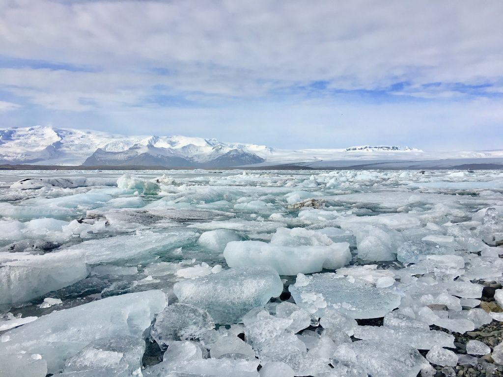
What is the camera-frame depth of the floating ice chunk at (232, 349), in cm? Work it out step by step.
Edges: (209, 351), (254, 353)
Physical size parallel to the image plane ≈ 23.5 cm
Size in the image = sqrt((254 - 209)^2 + (353 - 351)^2) = 45 px
Focal length ≈ 300 px
Depth = focal length * physical size / size in the image = 300 * 23.5 / 45 = 156.7 cm
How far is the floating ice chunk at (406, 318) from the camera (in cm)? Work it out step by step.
Edges: (383, 324), (429, 327)
Physical size parallel to the image plane ≈ 27.3 cm
Size in the image = sqrt((429 - 383)^2 + (327 - 324)^2) = 46 px
Depth = focal length * physical size / size in the image = 300 * 27.3 / 46 = 178.0 cm
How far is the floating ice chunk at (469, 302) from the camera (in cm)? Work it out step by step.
Edges: (459, 301), (480, 303)
Physical size parallel to the image plane ≈ 14.0 cm
Size in the image = sqrt((480 - 459)^2 + (303 - 301)^2) = 21 px
Depth = focal length * physical size / size in the image = 300 * 14.0 / 21 = 200.0 cm
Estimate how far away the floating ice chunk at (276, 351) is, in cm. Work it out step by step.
Edges: (253, 348), (306, 348)
Physical size parallel to the image plane ≈ 26.3 cm
Size in the image = 306 - 253 = 53 px
Depth = focal length * physical size / size in the image = 300 * 26.3 / 53 = 148.9 cm
